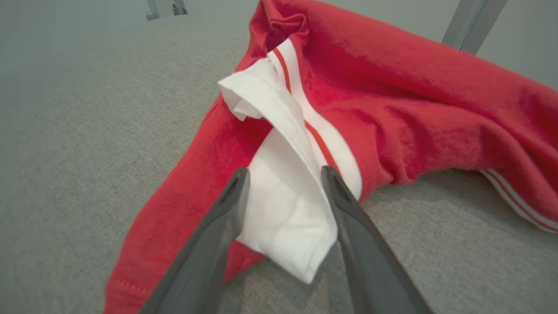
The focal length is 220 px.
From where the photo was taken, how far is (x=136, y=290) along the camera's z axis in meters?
0.090

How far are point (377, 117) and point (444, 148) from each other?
36 millimetres

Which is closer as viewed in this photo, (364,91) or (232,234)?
(232,234)

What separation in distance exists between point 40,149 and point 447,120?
11.55 inches

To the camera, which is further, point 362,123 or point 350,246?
point 362,123

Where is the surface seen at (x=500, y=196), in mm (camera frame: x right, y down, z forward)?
(139, 25, 134)

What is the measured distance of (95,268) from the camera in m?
0.114

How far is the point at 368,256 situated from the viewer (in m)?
0.066

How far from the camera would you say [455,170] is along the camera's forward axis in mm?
147

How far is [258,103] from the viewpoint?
0.115m

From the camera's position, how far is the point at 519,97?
0.103m

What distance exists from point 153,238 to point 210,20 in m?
0.418

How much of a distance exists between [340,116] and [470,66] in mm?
71

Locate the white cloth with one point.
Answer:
[281, 206]

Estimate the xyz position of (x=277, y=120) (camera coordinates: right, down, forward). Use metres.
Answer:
(-0.001, -0.018, 0.110)

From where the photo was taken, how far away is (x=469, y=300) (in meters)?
0.099

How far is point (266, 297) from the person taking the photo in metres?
0.103

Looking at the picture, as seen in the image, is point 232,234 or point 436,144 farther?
point 436,144
